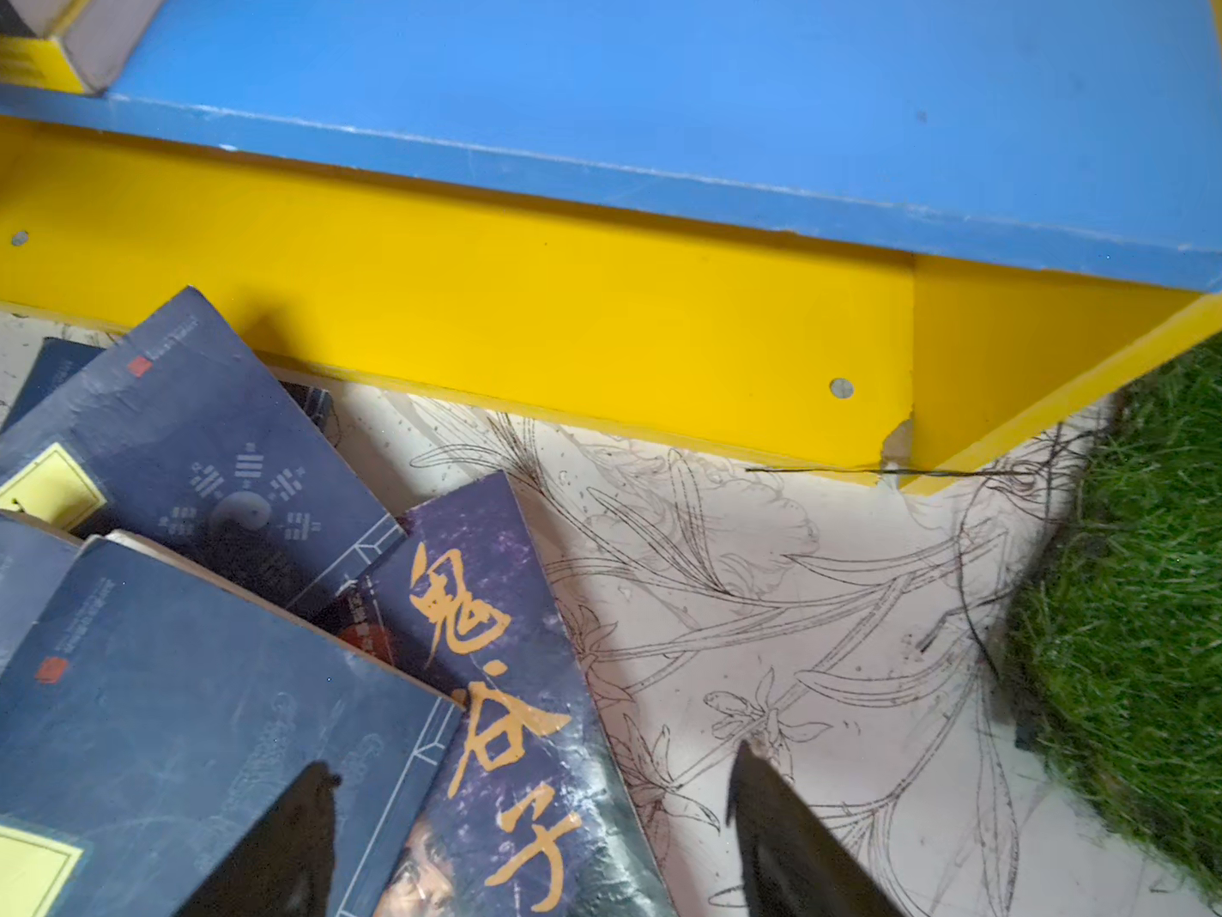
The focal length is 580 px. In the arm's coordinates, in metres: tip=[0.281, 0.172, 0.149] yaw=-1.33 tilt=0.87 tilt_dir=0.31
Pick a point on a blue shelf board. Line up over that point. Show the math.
Blue shelf board: at (967, 110)
Going straight down, the gripper lands at: (559, 766)
Offset right in the image: about 0.101 m
Offset up in the image: about 0.136 m
Image right, in the arm's axes = (cos(yaw), sin(yaw)) = (cos(-1.33), sin(-1.33)) = (0.238, -0.971)
Image up, in the arm's axes = (-sin(yaw), cos(yaw)) = (0.971, 0.238)
Move = offset right * image right + offset up * image up = 0.101 * (0.238, -0.971) + 0.136 * (0.971, 0.238) = (0.156, -0.066) m
New position = tip + move = (0.281, 0.172) + (0.156, -0.066) = (0.437, 0.106) m
Distance to move = sqrt(0.156^2 + (-0.066)^2) = 0.169 m
Lined up already (within 0.02 m)? 0.169 >= 0.02, so no
